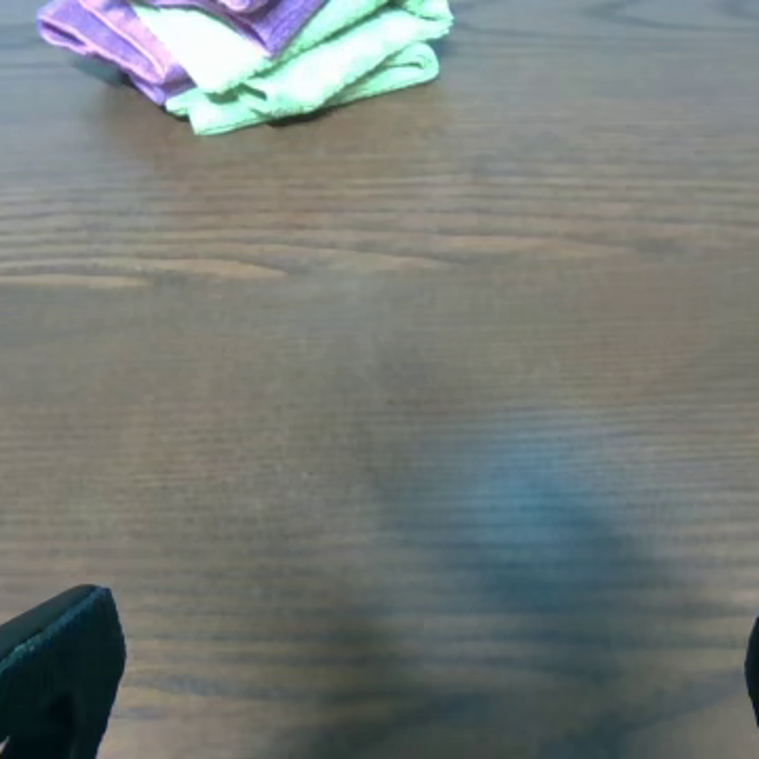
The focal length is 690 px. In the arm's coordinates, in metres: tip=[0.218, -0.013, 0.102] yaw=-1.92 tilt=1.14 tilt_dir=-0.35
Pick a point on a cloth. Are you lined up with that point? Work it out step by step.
Cloth: at (281, 93)
Going straight down, the gripper lands: below the image
Error right in the image ≈ -0.081 m
Error up in the image ≈ 0.319 m
Image right, in the arm's axes = (cos(yaw), sin(yaw)) = (cos(-1.92), sin(-1.92)) = (-0.342, -0.940)
Image up, in the arm's axes = (-sin(yaw), cos(yaw)) = (0.940, -0.342)
Move = error right · image right + error up · image up = -0.081 · (-0.342, -0.940) + 0.319 · (0.940, -0.342) = (0.328, -0.033) m
Goal = tip + move = (0.218, -0.013) + (0.328, -0.033) = (0.546, -0.046) m
Distance to move = √(0.328² + (-0.033)²) = 0.330 m
Lined up (within 0.02 m)? 0.330 ≥ 0.02, so no
